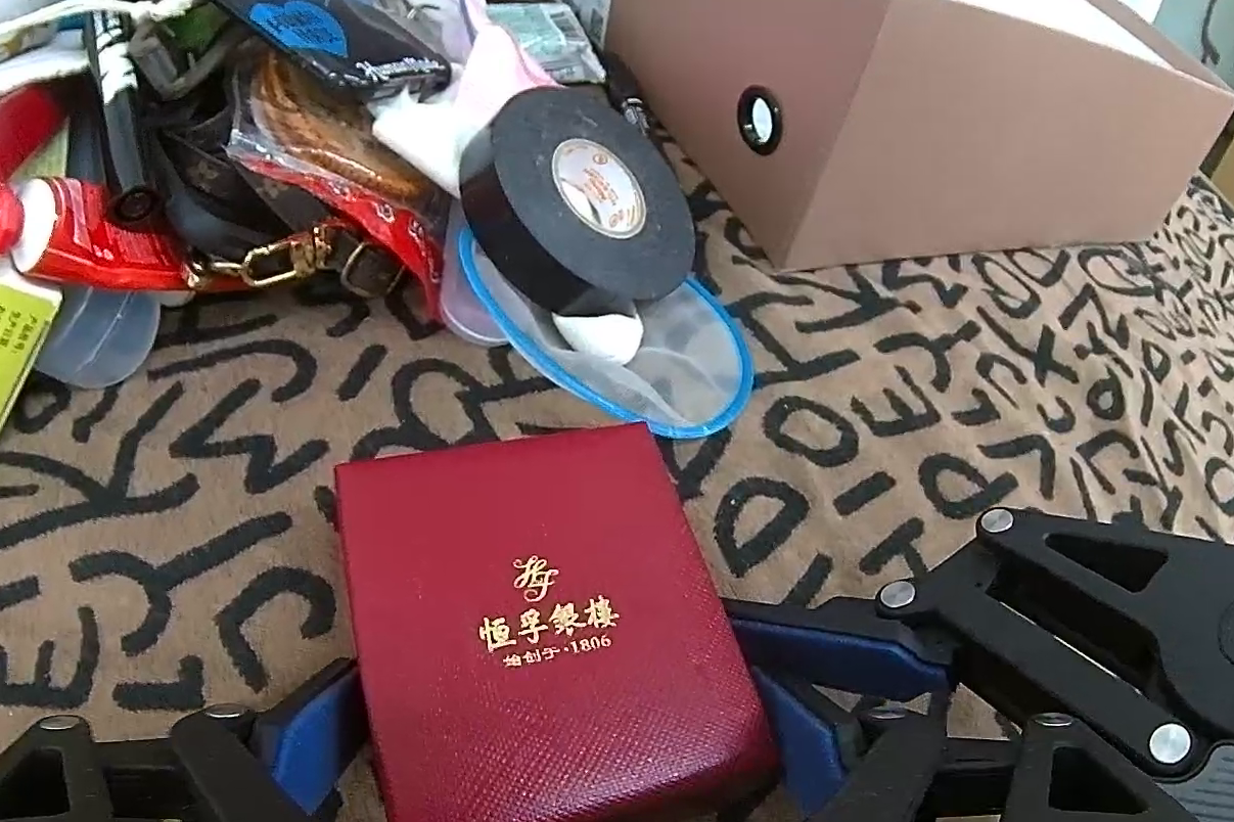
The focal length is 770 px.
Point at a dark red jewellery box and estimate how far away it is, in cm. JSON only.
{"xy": [557, 681], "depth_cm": 12.3}
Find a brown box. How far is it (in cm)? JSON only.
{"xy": [966, 95], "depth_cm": 20.9}
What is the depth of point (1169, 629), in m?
0.099
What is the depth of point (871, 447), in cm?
21.8
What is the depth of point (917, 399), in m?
0.234
